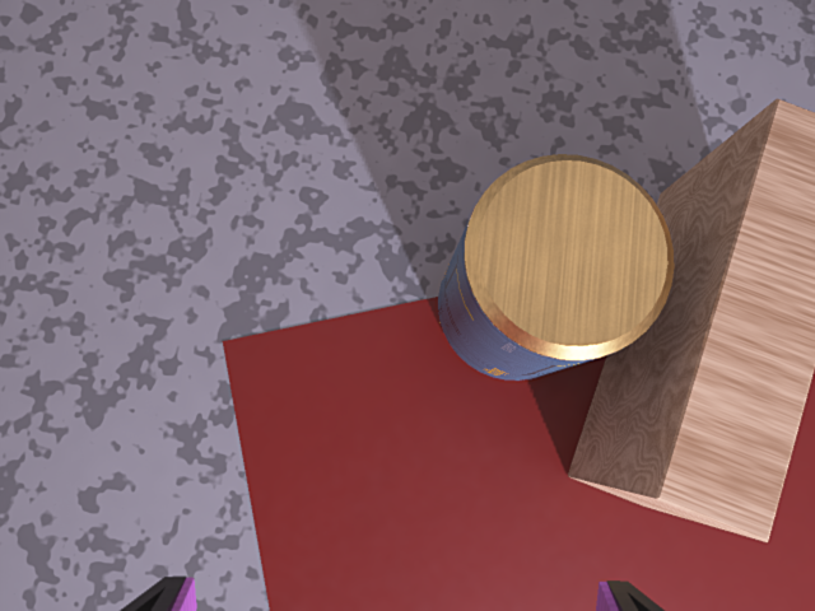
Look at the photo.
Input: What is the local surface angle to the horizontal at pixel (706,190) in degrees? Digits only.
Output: 90
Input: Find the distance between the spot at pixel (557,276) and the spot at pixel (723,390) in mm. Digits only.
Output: 68
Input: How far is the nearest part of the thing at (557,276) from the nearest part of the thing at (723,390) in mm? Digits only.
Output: 16
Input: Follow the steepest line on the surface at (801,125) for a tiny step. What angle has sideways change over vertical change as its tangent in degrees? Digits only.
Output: 90
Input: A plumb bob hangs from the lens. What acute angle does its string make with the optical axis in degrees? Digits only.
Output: 10
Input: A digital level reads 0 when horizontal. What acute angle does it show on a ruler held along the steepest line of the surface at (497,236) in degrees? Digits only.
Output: 0
